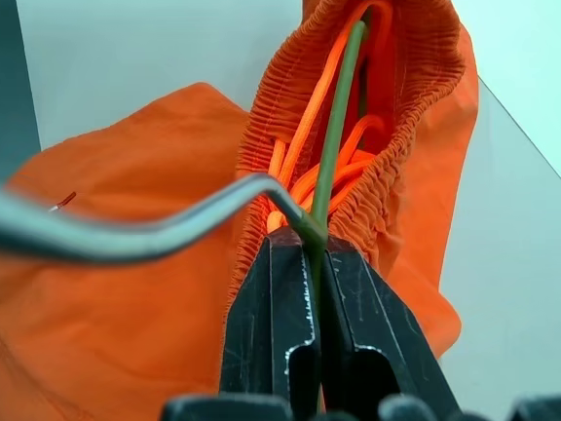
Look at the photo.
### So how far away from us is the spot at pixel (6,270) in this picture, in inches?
approximately 8.2 in

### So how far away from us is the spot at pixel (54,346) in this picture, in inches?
approximately 7.8 in

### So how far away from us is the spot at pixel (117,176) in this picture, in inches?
approximately 9.9 in

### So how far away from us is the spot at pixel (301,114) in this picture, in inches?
approximately 5.5 in

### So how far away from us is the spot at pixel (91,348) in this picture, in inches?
approximately 8.0 in

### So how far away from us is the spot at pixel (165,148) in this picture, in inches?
approximately 10.4 in

